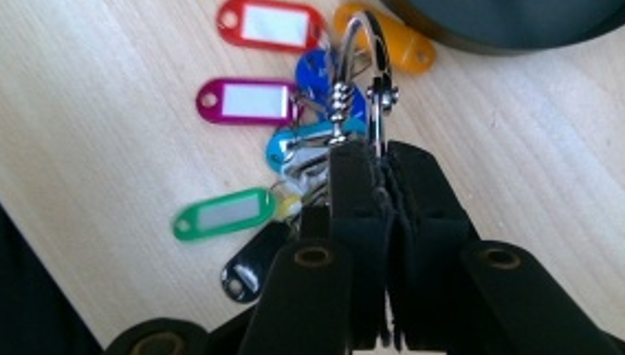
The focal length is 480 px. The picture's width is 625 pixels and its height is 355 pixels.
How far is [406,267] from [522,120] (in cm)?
16.3

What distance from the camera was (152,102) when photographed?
0.220 meters

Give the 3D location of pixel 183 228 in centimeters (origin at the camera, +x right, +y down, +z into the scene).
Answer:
(-6.0, 2.3, 22.7)

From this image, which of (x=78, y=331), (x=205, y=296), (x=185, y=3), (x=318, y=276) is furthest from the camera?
(x=78, y=331)

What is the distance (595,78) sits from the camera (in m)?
0.213

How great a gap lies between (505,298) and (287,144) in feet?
0.525

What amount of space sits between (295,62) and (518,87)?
0.337 feet

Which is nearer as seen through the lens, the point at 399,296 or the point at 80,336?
the point at 399,296

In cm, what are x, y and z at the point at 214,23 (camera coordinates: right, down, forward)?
(-4.3, -6.9, 21.4)

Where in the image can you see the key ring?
(364, 76)

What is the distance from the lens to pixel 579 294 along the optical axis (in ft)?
0.752

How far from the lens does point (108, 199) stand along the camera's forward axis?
228 millimetres

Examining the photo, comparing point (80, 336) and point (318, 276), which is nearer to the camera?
point (318, 276)

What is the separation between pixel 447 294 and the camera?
8.1 cm

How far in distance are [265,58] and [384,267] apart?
0.506 ft

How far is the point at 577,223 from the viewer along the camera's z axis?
22.4 cm

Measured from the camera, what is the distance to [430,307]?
0.082m

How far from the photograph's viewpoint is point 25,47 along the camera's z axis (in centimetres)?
21.8
